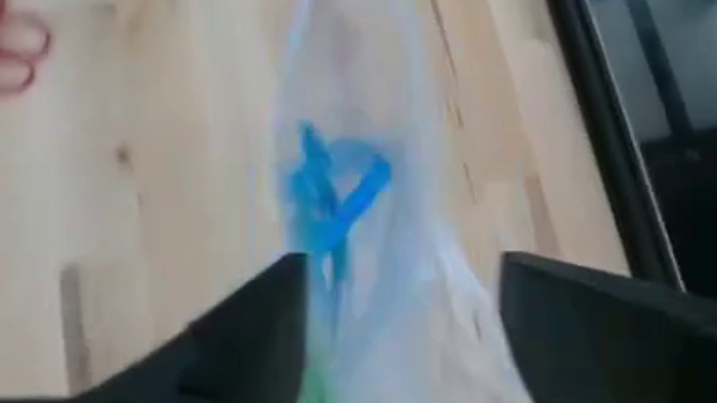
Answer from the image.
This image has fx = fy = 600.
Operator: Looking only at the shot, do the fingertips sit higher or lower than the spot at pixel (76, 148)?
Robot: lower
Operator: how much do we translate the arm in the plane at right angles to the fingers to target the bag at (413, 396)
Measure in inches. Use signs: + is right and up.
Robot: (1.1, -7.2)
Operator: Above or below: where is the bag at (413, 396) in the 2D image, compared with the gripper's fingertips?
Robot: below
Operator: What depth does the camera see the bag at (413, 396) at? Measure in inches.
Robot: 13.4
